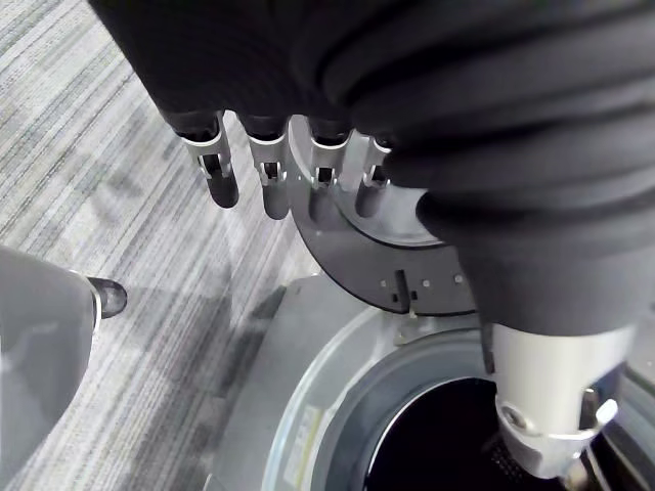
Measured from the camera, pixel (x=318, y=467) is 36.9 centimetres away.
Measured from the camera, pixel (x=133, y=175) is 53.9 centimetres away.
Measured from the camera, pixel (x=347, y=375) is 40.3 centimetres away.
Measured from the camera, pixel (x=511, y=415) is 9.7 centimetres away.
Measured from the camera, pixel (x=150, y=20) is 5.4 centimetres away.
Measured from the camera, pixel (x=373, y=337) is 39.7 centimetres away.
